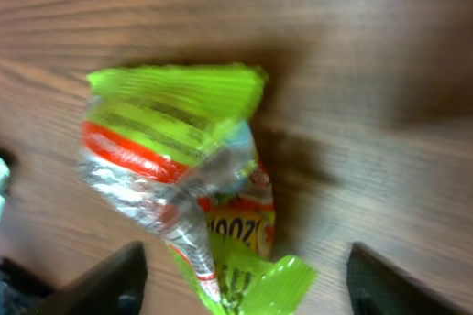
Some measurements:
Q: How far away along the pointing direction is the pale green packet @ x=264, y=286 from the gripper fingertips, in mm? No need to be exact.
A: 11 mm.
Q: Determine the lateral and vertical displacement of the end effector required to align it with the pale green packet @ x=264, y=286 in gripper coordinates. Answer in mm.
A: Right 8 mm, down 26 mm.
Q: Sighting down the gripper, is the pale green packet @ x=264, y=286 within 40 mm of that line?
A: Yes.
